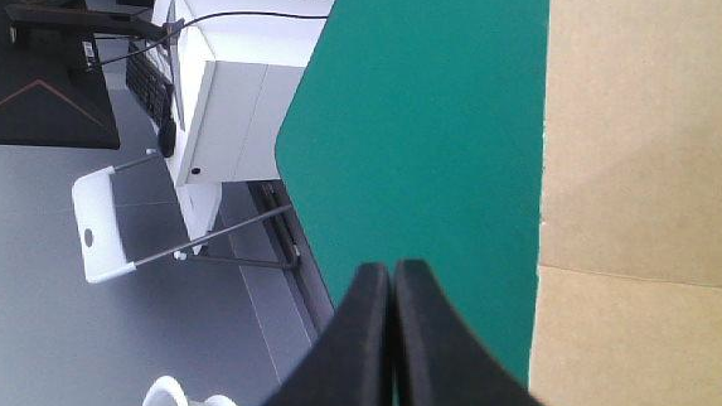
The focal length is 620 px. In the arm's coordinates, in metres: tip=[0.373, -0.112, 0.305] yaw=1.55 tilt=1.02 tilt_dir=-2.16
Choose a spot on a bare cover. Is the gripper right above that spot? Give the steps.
Bare cover: at (668, 75)
Going straight down, the gripper lands: right of the image
Gap right in the image ≈ -0.058 m
Gap up in the image ≈ 0.081 m
Image right, in the arm's axes = (cos(yaw), sin(yaw)) = (cos(1.55), sin(1.55)) = (0.021, 1.000)
Image up, in the arm's axes = (-sin(yaw), cos(yaw)) = (-1.000, 0.021)
Move = gap right × image right + gap up × image up = -0.058 × (0.021, 1.000) + 0.081 × (-1.000, 0.021) = (-0.082, -0.056) m
New position = tip + move = (0.373, -0.112) + (-0.082, -0.056) = (0.291, -0.168) m
Distance to move = √((-0.082)² + (-0.056)²) = 0.099 m
Lined up (within 0.02 m)? 0.099 ≥ 0.02, so no
